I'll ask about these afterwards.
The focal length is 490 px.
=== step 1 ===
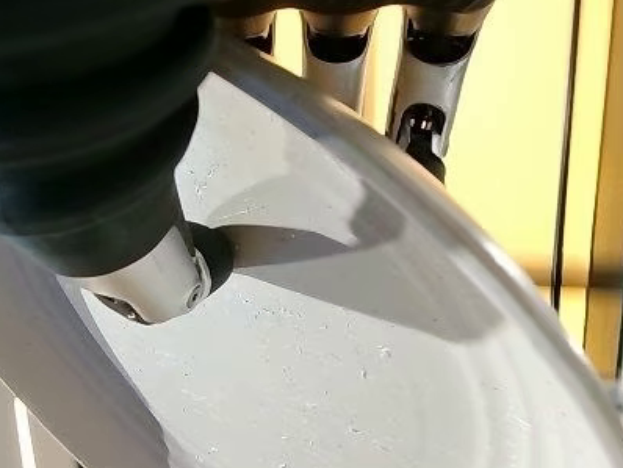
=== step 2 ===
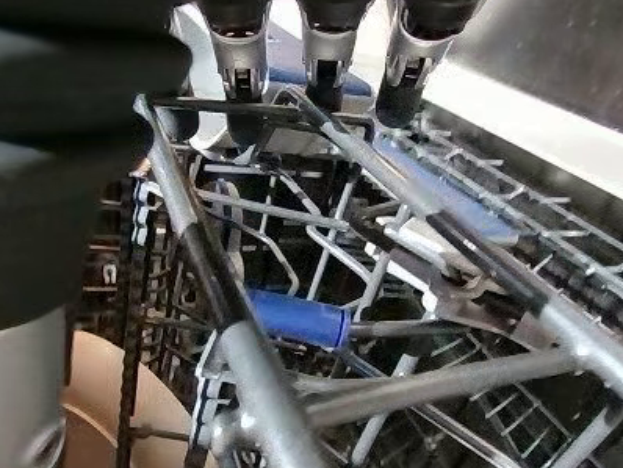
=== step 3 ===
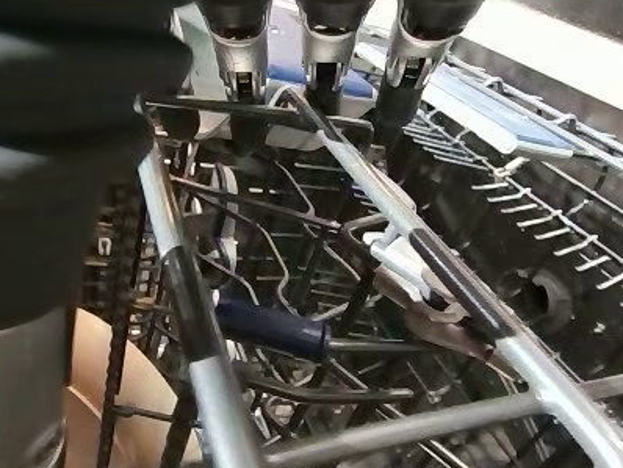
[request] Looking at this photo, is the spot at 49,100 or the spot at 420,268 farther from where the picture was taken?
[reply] The spot at 420,268.
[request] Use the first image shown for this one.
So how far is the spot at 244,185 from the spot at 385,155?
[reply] 0.049 m.
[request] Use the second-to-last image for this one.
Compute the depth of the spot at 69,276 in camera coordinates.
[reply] 0.074 m.
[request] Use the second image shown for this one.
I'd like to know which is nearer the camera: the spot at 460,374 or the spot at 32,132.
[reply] The spot at 32,132.
